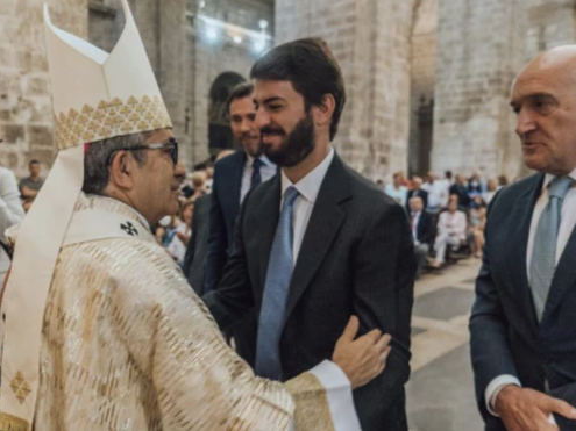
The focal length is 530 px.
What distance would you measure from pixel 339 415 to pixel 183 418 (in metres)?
0.35

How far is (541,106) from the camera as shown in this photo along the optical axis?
1439mm

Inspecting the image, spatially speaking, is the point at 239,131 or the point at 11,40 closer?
the point at 239,131

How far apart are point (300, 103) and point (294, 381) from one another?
0.78 metres

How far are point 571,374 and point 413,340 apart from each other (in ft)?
10.3

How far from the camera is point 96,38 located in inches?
510

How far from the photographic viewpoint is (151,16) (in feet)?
42.9

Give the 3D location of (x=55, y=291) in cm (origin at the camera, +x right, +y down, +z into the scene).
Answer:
(-44, 14, 98)

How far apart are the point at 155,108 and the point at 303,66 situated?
0.55 meters

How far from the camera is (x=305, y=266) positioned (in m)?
1.41

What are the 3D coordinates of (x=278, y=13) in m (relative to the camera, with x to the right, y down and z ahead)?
(-0.17, -3.50, 9.09)

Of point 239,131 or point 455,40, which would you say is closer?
point 239,131

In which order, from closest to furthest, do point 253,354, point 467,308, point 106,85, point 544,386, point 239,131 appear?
1. point 106,85
2. point 544,386
3. point 253,354
4. point 239,131
5. point 467,308

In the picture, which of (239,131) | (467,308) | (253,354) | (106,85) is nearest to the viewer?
(106,85)

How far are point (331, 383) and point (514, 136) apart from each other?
523 inches

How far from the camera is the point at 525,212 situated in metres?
1.58

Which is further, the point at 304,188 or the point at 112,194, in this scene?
the point at 304,188

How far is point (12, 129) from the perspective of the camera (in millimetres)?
4240

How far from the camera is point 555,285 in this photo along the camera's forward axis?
1.40m

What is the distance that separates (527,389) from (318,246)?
662 millimetres

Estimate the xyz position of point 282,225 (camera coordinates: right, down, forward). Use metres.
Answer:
(-0.02, 0.03, 1.53)

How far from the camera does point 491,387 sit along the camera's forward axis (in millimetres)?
1512

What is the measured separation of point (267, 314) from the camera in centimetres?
145
